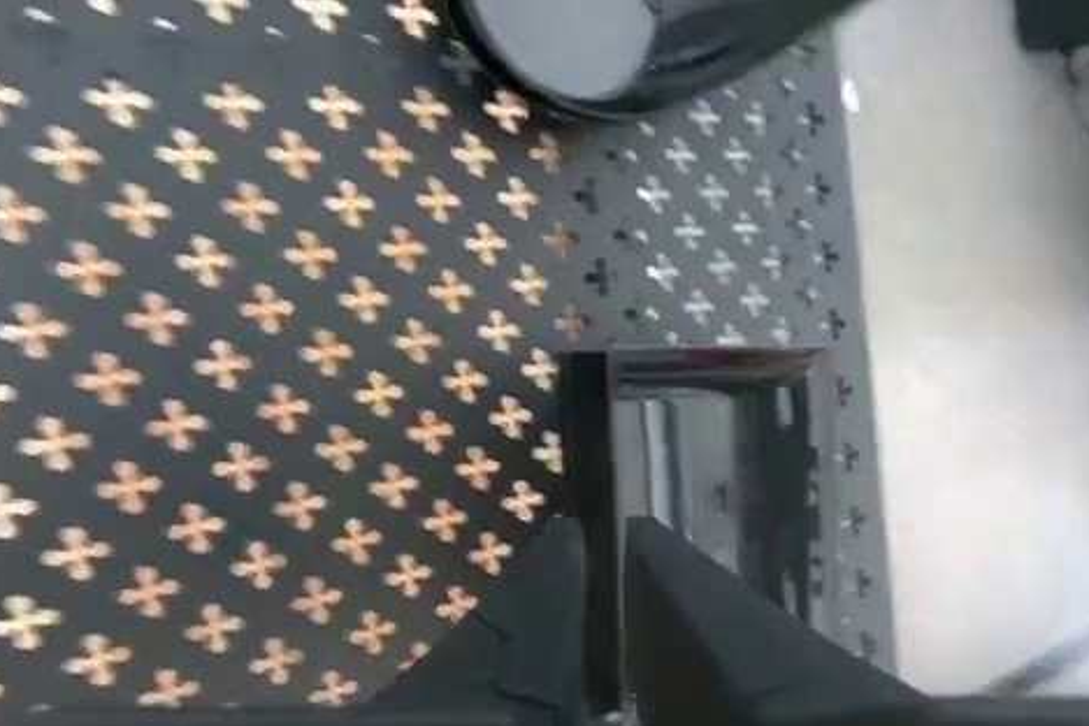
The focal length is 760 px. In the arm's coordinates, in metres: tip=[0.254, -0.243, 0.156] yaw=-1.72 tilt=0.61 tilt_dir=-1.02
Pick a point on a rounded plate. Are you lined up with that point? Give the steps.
Rounded plate: pixel (590, 47)
Going straight down, the gripper lands at: (506, 522)
Offset right in the picture ≈ 0.014 m
Offset up in the picture ≈ 0.089 m
Picture right, in the arm's axes = (cos(yaw), sin(yaw)) = (cos(-1.72), sin(-1.72)) = (-0.149, -0.989)
Picture up, in the arm's axes = (-sin(yaw), cos(yaw)) = (0.989, -0.149)
Move = offset right × picture right + offset up × picture up = 0.014 × (-0.149, -0.989) + 0.089 × (0.989, -0.149) = (0.086, -0.027) m
New position = tip + move = (0.254, -0.243) + (0.086, -0.027) = (0.340, -0.270) m
Distance to move = √(0.086² + (-0.027)²) = 0.090 m
Lined up (within 0.02 m)? 0.090 ≥ 0.02, so no
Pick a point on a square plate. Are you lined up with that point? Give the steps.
Square plate: pixel (718, 488)
Going straight down, the gripper lands at: (506, 522)
Offset right in the picture ≈ 0.050 m
Offset up in the picture ≈ 0.004 m
Picture right, in the arm's axes = (cos(yaw), sin(yaw)) = (cos(-1.72), sin(-1.72)) = (-0.149, -0.989)
Picture up, in the arm's axes = (-sin(yaw), cos(yaw)) = (0.989, -0.149)
Move = offset right × picture right + offset up × picture up = 0.050 × (-0.149, -0.989) + 0.004 × (0.989, -0.149) = (-0.003, -0.050) m
New position = tip + move = (0.254, -0.243) + (-0.003, -0.050) = (0.251, -0.293) m
Distance to move = √((-0.003)² + (-0.050)²) = 0.050 m
Lined up (within 0.02 m)? 0.050 ≥ 0.02, so no
